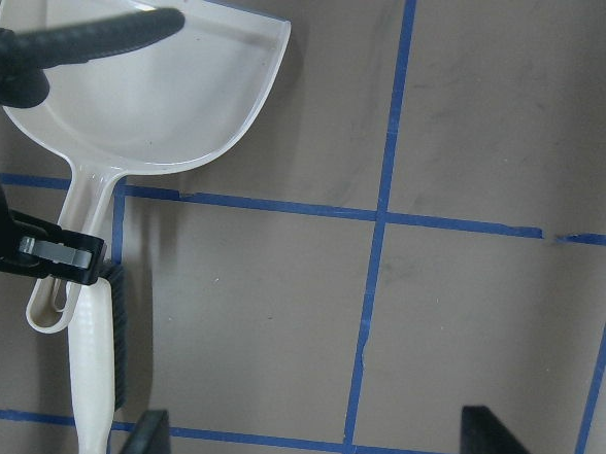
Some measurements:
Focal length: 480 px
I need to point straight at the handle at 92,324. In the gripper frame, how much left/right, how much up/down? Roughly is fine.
Left 172 mm and down 31 mm
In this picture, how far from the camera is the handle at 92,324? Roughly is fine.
407 mm
